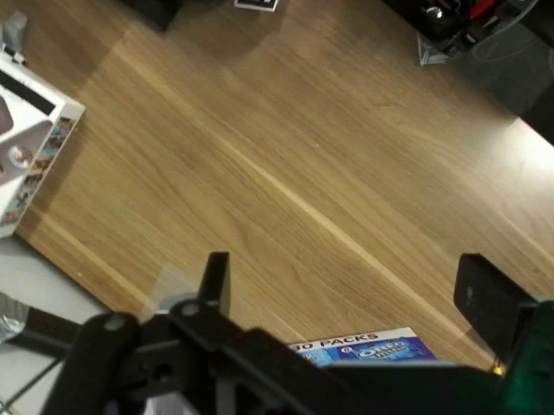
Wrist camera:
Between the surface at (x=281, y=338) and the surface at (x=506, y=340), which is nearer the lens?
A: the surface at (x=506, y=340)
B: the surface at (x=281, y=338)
A
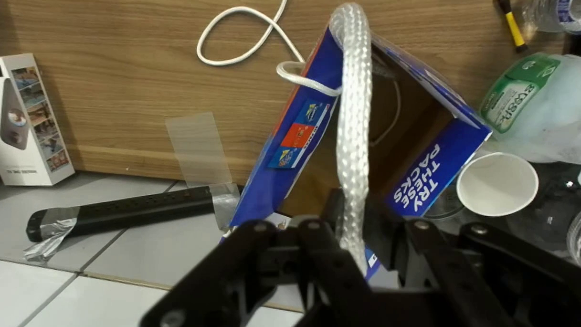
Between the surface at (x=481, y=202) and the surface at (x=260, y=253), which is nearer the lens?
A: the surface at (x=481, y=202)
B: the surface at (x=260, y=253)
B
